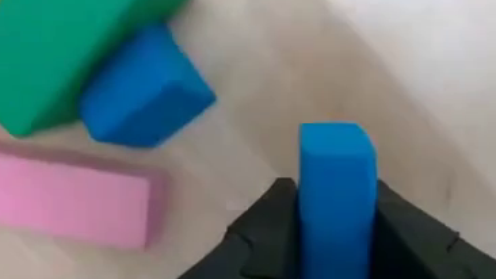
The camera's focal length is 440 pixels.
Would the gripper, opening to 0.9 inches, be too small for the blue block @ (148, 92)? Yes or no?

Yes

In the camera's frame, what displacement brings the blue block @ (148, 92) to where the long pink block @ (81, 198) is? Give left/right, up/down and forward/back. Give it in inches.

1.1 to the left, 1.3 down, 0.7 forward

